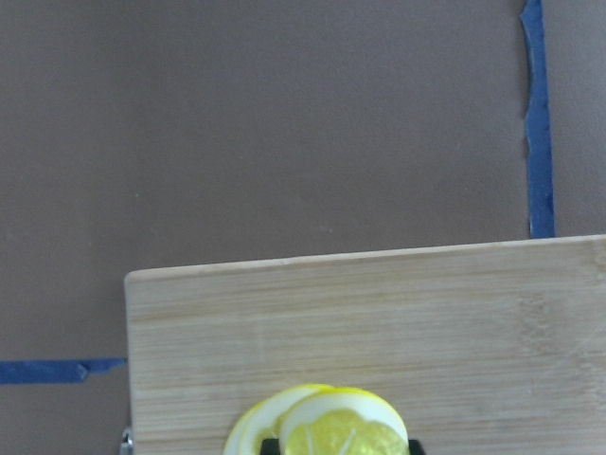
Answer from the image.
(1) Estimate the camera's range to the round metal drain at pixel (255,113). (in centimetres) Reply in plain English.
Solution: I can't find the round metal drain in this picture.
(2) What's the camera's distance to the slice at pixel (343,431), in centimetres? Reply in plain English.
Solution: The range from the camera to the slice at pixel (343,431) is 13.2 cm.
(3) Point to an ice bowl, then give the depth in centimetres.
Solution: I don't see any ice bowl in this image.
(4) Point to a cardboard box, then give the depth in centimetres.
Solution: The camera can't see the cardboard box from here.
